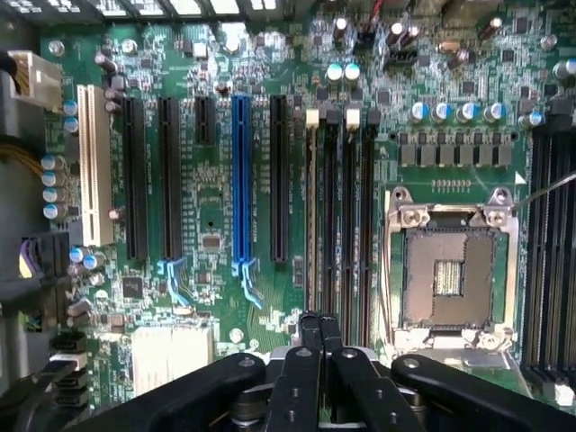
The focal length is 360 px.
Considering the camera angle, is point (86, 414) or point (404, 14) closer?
point (404, 14)

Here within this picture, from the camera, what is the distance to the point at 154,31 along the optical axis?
196 mm

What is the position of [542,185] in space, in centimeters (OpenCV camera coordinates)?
(13.9, -1.9, 19.1)

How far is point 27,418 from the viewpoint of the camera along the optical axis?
0.174m

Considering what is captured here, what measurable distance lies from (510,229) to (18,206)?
271mm

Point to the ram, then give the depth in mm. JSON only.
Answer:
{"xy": [313, 208], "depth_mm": 199}

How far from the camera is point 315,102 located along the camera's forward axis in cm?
19.7

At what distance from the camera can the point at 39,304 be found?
0.513 ft

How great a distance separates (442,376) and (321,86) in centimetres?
15.6

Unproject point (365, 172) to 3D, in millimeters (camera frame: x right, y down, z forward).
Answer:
(43, -26, 194)

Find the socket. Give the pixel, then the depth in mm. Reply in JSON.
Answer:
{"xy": [449, 274], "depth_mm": 200}

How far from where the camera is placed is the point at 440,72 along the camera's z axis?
0.193 m

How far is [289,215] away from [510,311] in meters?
0.138

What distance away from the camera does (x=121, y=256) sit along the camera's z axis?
208 millimetres

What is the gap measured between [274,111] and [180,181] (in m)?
0.066

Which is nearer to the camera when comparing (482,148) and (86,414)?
(482,148)

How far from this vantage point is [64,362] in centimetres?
20.2

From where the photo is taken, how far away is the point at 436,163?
0.194 m
